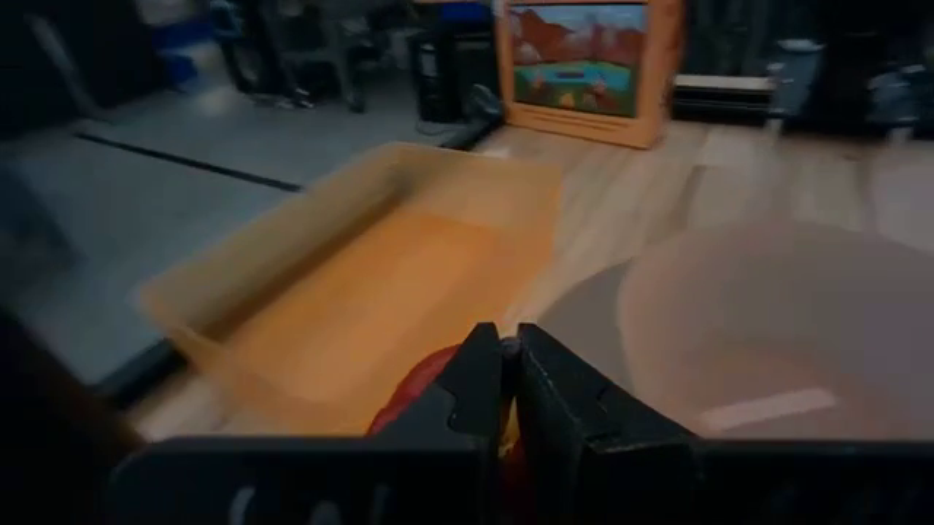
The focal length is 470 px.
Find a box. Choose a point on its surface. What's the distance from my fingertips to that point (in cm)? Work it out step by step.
Where the fingertips would meet: pixel (514, 349), depth ≈ 11.0 cm
Box: pixel (588, 51), depth ≈ 49.7 cm
Ahead = object depth - fingertip depth = 49.7 - 11.0 = 38.7 cm
Right of the fingertips ≈ 11.5 cm
Down from the fingertips ≈ -24.7 cm
Distance = √(ahead² + right² + down²) = √(38.7² + 11.5² + (-24.7)²) = 47.3 cm
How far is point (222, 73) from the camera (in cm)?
414.7
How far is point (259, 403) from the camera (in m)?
0.28
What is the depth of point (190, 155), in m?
3.12
